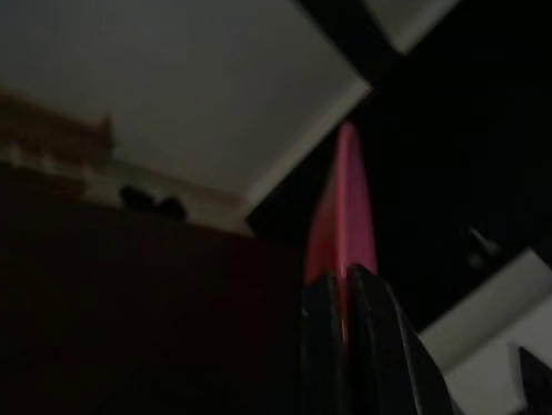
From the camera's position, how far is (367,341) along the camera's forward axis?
79 millimetres

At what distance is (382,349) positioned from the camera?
7.7 centimetres

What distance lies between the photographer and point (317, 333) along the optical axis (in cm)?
8.1

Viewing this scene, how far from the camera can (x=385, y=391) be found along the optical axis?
0.230 ft

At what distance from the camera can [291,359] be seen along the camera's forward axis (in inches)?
3.06

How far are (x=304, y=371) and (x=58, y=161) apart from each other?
108.2cm

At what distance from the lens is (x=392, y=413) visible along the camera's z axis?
6.7cm

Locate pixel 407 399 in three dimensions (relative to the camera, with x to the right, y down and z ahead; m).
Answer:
(0.021, 0.030, 0.069)

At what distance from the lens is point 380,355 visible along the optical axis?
0.075 m

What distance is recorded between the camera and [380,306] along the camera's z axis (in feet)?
0.290

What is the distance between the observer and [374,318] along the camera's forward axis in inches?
3.30

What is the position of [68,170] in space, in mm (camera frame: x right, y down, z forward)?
(-467, -82, 1044)

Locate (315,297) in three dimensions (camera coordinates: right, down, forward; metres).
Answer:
(0.008, 0.018, 0.092)
